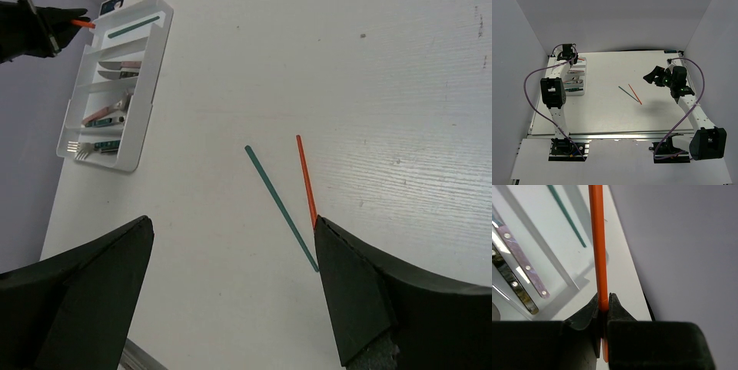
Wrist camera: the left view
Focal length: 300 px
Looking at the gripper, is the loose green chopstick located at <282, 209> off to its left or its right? right
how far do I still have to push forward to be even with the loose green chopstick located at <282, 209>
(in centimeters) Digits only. 13.4
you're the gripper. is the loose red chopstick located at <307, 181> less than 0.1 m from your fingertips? no
